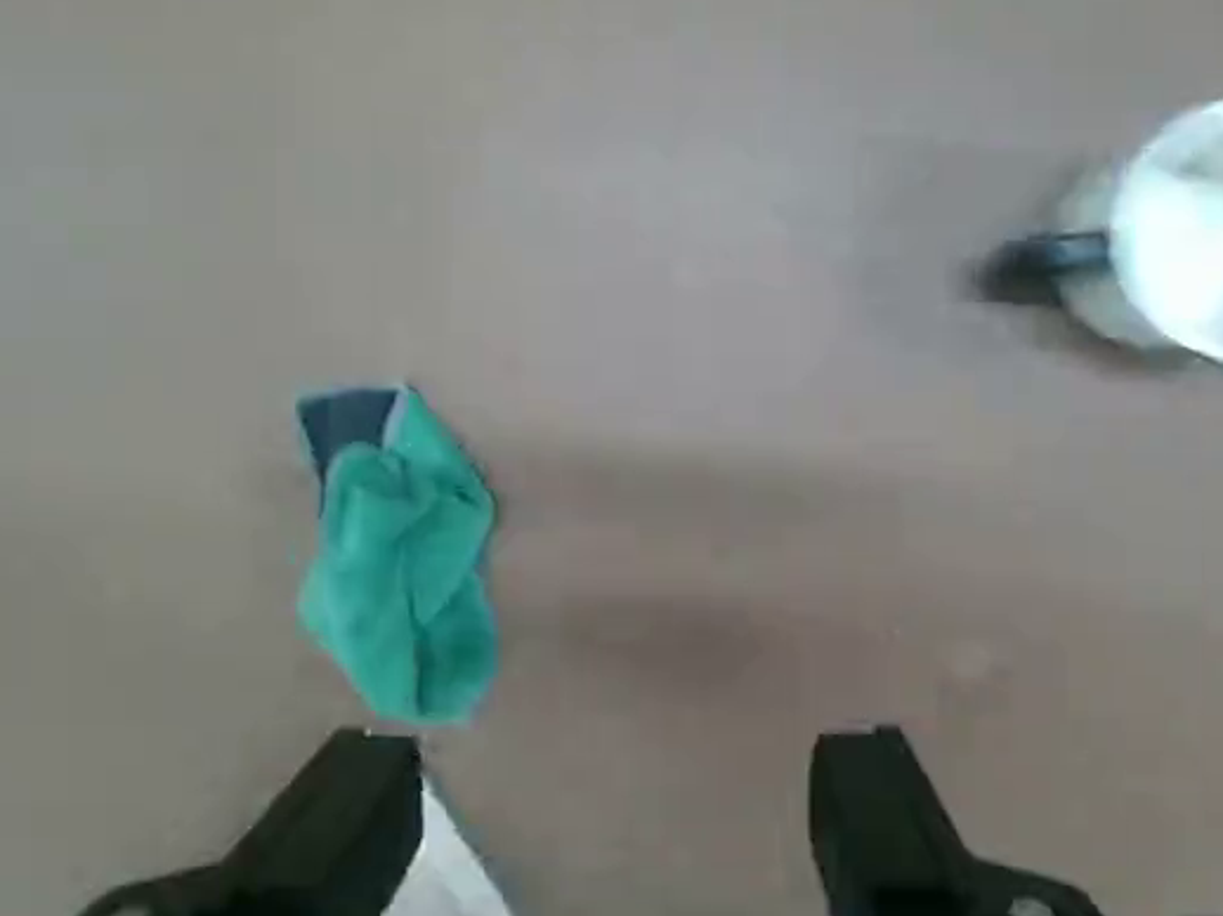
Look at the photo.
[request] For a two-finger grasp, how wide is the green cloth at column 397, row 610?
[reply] I'd estimate 2.9 in.
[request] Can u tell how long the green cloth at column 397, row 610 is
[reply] Maybe 5.7 in.
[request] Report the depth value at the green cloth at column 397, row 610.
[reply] It's about 16.3 in away.
